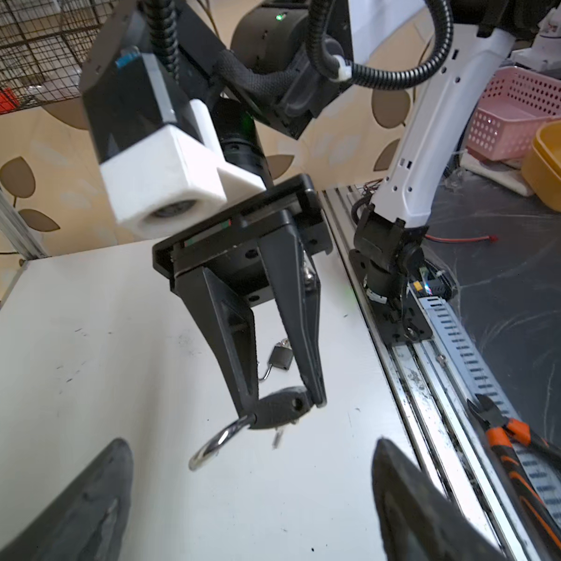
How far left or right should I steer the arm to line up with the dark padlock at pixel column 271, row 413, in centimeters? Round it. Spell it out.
one centimetre right
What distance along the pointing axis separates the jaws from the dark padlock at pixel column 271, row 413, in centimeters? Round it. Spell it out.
four centimetres
